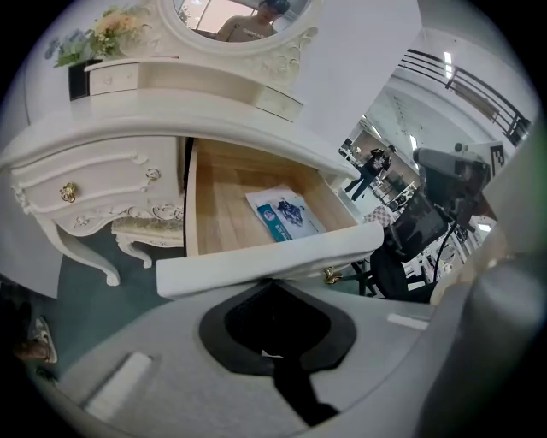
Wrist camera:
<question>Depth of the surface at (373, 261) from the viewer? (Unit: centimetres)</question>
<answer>Looks like 78.9 centimetres.</answer>
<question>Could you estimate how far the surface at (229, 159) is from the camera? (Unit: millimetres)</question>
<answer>I'd say 283 millimetres.</answer>
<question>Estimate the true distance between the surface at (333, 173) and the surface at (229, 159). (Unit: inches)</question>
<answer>It comes to 10.2 inches.</answer>
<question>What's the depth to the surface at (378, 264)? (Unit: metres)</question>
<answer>That's 0.748 metres.</answer>
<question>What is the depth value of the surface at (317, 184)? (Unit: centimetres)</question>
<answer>Maybe 33.6 centimetres.</answer>
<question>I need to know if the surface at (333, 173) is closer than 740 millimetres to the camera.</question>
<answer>Yep</answer>
